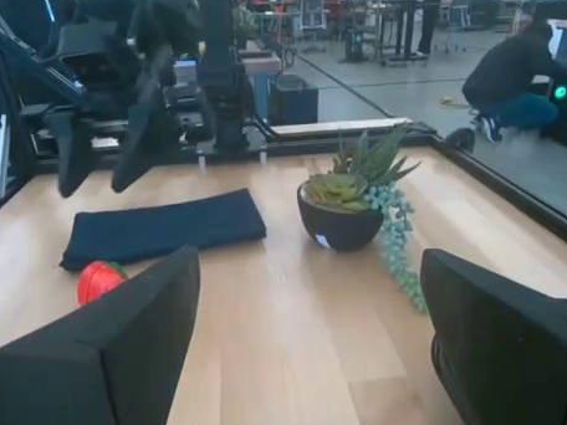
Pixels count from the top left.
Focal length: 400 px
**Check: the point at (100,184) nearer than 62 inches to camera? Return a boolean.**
true

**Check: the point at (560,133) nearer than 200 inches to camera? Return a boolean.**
true

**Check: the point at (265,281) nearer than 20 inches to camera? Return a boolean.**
true

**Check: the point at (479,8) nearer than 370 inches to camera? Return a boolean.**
true

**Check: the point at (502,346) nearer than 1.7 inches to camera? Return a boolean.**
false

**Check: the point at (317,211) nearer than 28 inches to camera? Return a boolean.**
true

